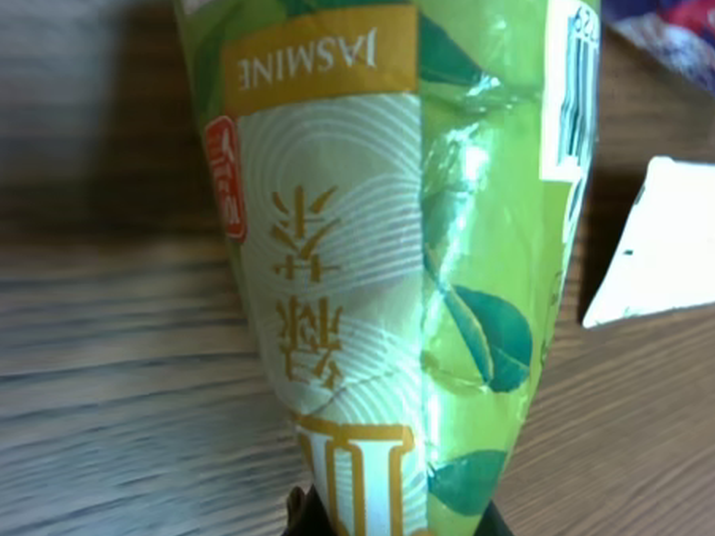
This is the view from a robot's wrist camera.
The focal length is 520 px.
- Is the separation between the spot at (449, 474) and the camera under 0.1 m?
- Yes
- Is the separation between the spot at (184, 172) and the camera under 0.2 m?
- Yes
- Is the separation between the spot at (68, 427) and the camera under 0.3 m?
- Yes
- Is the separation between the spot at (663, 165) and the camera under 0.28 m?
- Yes
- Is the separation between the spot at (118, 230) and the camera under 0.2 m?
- Yes
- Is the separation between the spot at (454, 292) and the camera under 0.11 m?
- Yes
